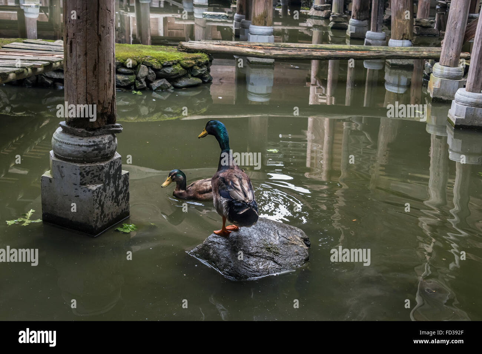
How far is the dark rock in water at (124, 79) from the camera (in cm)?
942.2
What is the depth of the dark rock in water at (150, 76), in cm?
967.2
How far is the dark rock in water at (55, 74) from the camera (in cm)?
921.1
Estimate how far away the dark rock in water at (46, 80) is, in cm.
924.2
